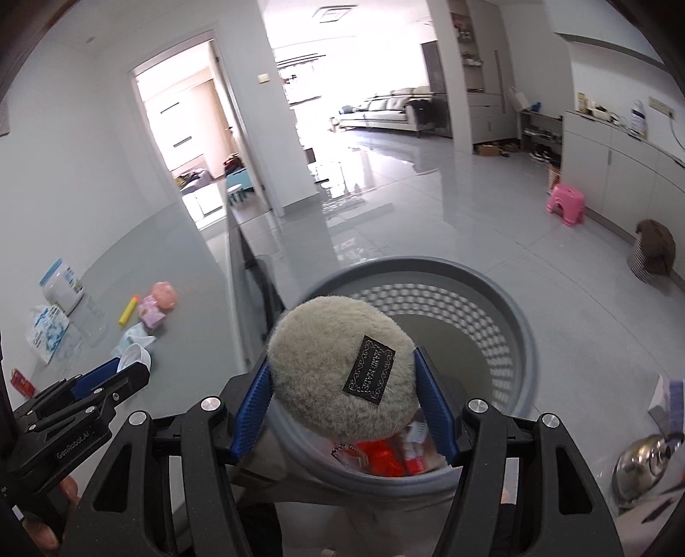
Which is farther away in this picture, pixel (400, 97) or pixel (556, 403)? pixel (400, 97)
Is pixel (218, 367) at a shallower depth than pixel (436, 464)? yes
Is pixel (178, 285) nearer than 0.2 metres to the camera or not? no
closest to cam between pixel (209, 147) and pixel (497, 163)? pixel (497, 163)
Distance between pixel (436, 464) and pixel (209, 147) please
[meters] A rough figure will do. 6.47 metres
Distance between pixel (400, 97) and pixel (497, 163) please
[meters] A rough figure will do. 3.02 metres
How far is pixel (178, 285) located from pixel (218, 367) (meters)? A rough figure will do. 0.23 metres
